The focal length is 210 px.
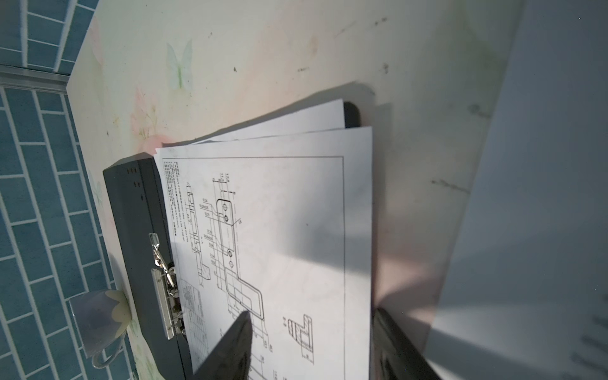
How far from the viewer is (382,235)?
0.277 ft

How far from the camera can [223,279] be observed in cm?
16.7

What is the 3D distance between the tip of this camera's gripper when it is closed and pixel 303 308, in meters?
0.023

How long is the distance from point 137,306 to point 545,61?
550 mm

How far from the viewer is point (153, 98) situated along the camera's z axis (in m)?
0.195

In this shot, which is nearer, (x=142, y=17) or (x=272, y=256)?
(x=272, y=256)

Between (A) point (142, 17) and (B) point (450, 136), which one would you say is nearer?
(B) point (450, 136)

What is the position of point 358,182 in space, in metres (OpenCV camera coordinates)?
(0.020, -0.006, 0.085)

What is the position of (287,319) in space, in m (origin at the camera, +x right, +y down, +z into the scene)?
(-0.012, 0.067, 0.126)

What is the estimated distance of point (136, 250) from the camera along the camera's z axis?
0.995 feet

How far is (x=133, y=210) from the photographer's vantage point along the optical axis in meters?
0.273

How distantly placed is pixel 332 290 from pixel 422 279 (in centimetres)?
4.0

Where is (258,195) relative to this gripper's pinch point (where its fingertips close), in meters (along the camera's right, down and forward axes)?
(-0.027, -0.052, 0.028)

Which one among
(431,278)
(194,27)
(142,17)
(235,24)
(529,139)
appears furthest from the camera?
(142,17)

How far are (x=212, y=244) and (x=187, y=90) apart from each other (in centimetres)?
11.0

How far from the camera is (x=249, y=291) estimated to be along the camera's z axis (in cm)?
14.7

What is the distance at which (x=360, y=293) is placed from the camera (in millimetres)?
92

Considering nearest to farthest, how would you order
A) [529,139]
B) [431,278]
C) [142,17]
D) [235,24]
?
1. [529,139]
2. [431,278]
3. [235,24]
4. [142,17]

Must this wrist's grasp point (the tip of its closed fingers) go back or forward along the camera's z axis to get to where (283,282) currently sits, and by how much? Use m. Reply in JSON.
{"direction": "forward", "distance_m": 0.028}

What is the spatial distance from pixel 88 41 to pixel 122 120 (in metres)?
0.130

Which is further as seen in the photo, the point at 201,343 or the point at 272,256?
the point at 201,343

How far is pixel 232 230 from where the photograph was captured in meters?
0.146

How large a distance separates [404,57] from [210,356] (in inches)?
4.35

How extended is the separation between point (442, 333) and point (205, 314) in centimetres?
19.9

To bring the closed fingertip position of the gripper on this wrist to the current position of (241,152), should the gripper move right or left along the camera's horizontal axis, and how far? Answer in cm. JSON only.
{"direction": "left", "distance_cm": 3.8}

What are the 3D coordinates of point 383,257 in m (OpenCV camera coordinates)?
(0.030, 0.022, 0.086)

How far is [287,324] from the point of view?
0.416ft
